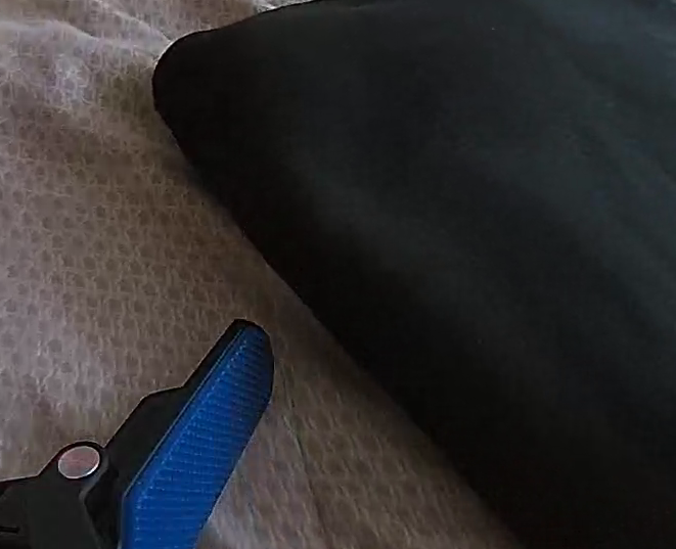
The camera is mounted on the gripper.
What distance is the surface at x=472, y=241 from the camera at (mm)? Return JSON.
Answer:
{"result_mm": 126}
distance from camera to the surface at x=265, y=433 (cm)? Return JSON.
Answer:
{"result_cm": 12.3}
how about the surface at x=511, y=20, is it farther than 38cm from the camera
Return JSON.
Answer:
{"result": false}
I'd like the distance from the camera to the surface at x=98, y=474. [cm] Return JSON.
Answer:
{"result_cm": 8.0}
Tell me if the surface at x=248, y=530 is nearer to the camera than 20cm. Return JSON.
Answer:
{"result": true}
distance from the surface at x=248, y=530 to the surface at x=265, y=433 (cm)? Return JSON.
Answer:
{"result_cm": 2.0}
